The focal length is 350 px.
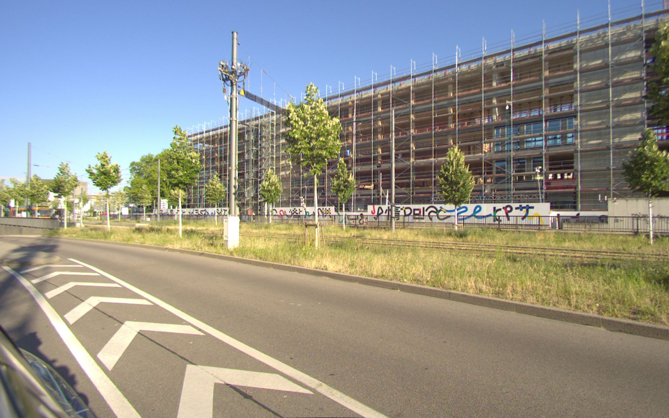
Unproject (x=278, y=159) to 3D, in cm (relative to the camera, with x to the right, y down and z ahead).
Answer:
(-962, -887, 6601)

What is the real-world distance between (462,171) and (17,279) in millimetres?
23038

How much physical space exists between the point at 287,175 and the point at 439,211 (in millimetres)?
33152

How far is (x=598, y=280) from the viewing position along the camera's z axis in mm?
7127

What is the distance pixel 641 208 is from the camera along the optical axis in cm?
2907

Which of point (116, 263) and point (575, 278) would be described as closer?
point (575, 278)

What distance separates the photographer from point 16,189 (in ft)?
145

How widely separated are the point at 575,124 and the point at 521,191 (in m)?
8.56

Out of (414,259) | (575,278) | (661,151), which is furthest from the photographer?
(661,151)

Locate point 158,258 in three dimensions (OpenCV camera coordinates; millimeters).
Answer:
(-5650, 1649, 11511)

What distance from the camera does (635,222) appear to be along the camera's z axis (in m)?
24.5

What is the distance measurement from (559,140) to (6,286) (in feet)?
147

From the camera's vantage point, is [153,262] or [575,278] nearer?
[575,278]

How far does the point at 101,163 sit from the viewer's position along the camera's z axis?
2460 cm

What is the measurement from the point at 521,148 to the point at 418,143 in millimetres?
14236

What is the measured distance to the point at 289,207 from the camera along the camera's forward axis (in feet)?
208

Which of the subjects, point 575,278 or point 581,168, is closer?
point 575,278

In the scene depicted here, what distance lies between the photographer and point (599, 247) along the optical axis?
54.5ft

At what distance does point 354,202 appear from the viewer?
172 ft

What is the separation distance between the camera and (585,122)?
36484 mm

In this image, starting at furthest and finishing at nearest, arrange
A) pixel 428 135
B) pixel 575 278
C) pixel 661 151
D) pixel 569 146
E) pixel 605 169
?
pixel 428 135, pixel 569 146, pixel 605 169, pixel 661 151, pixel 575 278

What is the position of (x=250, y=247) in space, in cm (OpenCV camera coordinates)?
(-276, 134, 1210)

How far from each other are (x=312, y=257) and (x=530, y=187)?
1504 inches
